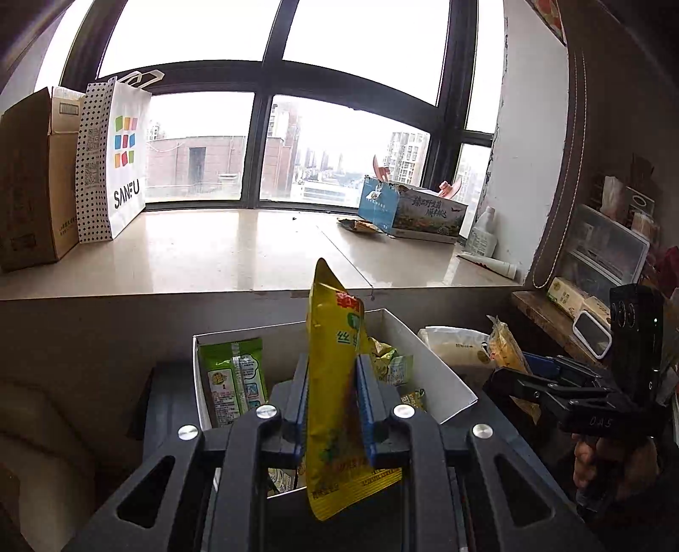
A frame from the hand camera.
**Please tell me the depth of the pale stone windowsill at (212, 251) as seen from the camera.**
~46.7 cm

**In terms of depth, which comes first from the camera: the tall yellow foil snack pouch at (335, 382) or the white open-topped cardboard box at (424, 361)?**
the tall yellow foil snack pouch

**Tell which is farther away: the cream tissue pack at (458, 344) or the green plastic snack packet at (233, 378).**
the cream tissue pack

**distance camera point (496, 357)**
~16.8 cm

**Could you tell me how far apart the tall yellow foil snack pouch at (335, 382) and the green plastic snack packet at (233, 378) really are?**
~22.9 cm

